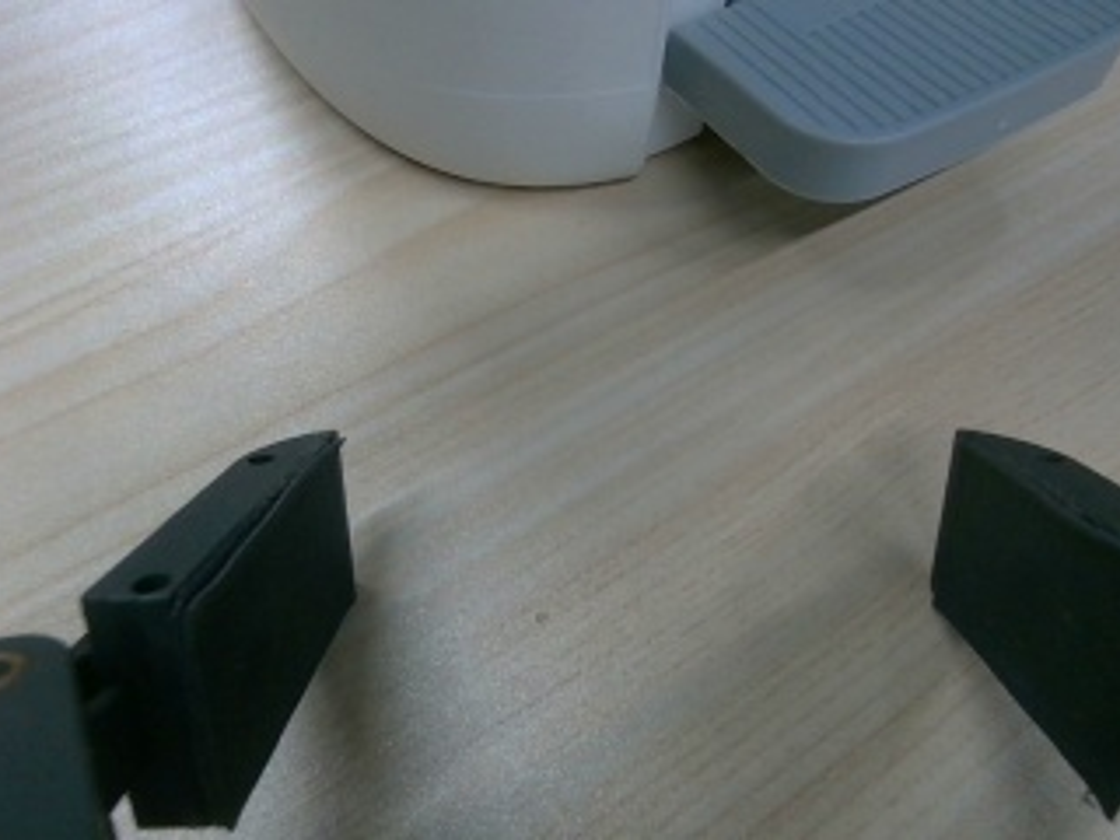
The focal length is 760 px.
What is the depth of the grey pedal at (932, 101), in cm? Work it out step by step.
Actual size: about 6.2 cm
Edge pixels: (684, 101), (1076, 101)
Size in the image = 1076 - 684 = 392 px
Distance from the camera = focal length * actual size / size in the image = 760 * 6.2 / 392 = 12.0 cm
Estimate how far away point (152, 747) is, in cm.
6.1
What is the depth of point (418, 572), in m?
0.107
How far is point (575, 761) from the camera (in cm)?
9.5
